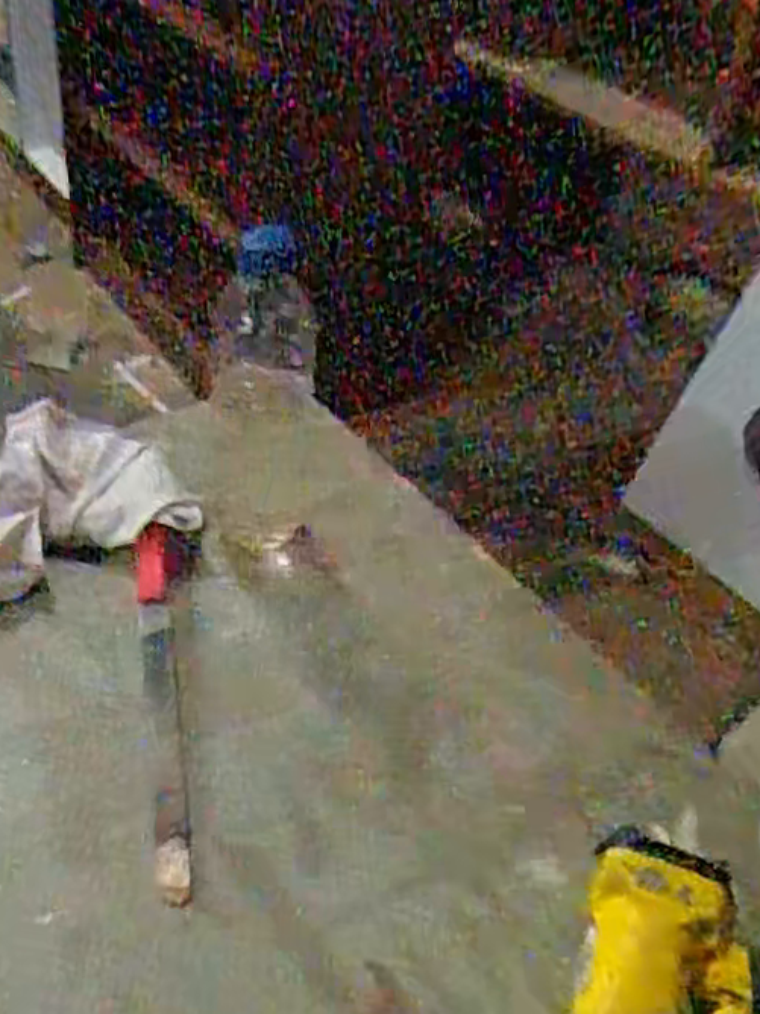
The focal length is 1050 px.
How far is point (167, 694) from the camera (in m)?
0.623
